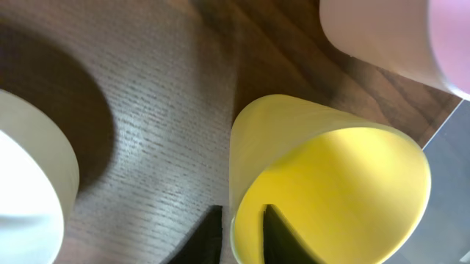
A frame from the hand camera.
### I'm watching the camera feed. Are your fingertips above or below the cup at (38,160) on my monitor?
below

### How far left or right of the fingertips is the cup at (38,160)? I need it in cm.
left 8.5cm

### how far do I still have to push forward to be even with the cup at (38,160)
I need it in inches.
0.6in

